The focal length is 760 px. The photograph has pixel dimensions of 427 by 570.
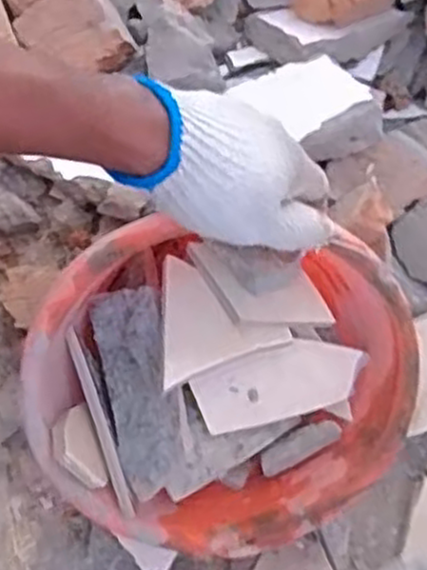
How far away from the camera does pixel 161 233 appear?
47.0cm

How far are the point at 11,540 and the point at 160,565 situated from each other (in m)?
0.127

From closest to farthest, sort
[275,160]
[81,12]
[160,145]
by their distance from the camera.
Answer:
[160,145] → [275,160] → [81,12]

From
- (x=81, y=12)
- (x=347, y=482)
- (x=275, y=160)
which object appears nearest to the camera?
(x=275, y=160)

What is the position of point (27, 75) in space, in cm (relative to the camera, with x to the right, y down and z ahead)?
(-8.3, -9.4, 32.6)

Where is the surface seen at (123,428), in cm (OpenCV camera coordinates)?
(-6.1, 9.5, 51.4)

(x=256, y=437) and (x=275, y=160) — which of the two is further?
(x=256, y=437)

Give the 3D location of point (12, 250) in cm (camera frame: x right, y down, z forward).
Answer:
(-18.3, -3.2, 67.7)

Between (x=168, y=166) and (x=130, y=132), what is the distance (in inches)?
1.05

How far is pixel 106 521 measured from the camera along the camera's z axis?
50.3 cm

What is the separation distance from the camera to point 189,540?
51.3 cm

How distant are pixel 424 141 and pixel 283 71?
0.468 feet

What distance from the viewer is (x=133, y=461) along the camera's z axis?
0.510 metres

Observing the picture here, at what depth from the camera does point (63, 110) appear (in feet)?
1.100

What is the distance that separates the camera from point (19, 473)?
2.112 feet

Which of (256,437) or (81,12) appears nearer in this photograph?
(256,437)

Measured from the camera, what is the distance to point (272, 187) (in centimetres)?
41.1

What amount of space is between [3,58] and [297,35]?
375 mm

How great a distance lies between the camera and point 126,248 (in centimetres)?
46.9

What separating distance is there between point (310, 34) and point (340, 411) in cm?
31.4

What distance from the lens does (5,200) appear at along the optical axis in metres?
0.666

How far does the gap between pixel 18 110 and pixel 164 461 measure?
0.261 meters

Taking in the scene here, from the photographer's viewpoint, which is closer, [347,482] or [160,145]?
[160,145]
